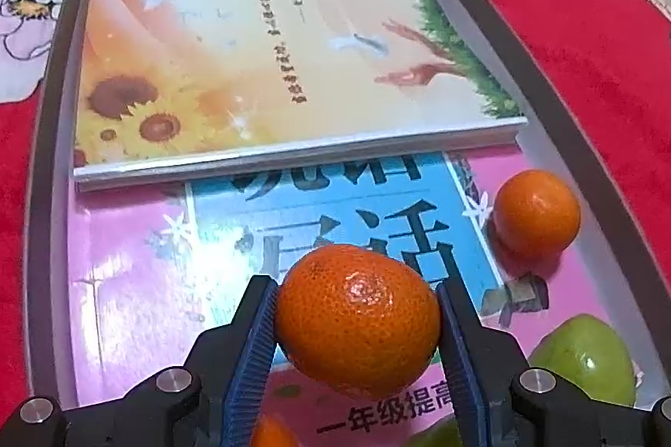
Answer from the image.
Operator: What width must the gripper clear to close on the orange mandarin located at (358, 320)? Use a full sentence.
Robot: Measured across, the orange mandarin located at (358, 320) comes to 3.9 centimeters.
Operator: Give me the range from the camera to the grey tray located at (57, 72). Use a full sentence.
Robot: The distance from the camera to the grey tray located at (57, 72) is 15.9 centimeters.
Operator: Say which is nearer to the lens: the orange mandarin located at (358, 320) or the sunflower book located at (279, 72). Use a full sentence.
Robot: In the comparison between the orange mandarin located at (358, 320) and the sunflower book located at (279, 72), the closer to the camera is the orange mandarin.
